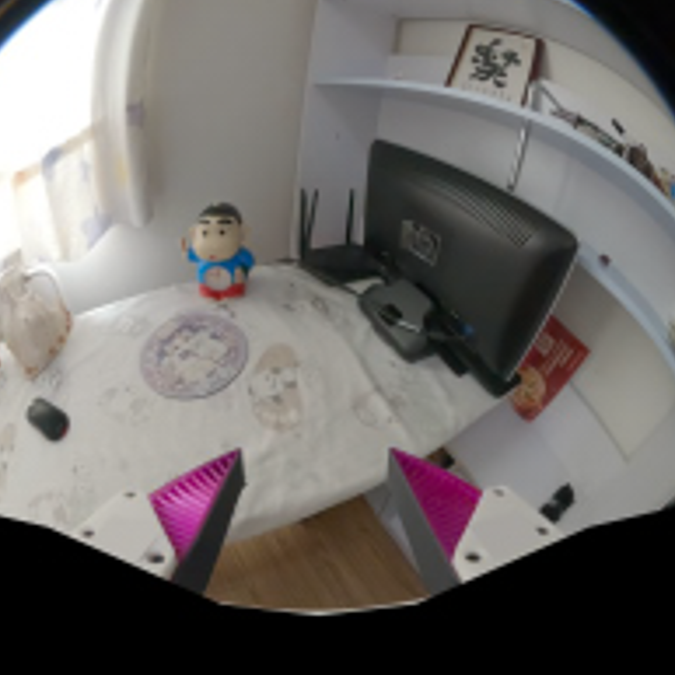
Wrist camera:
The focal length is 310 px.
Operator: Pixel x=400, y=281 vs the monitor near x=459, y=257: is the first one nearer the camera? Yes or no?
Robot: no
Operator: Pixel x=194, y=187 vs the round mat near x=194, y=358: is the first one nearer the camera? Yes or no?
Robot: no
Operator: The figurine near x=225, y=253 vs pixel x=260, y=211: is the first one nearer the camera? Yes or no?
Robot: yes
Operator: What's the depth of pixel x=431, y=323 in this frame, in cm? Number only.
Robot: 61.5
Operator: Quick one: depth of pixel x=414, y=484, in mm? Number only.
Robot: 113
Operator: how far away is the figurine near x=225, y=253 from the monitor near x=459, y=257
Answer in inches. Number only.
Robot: 17.8
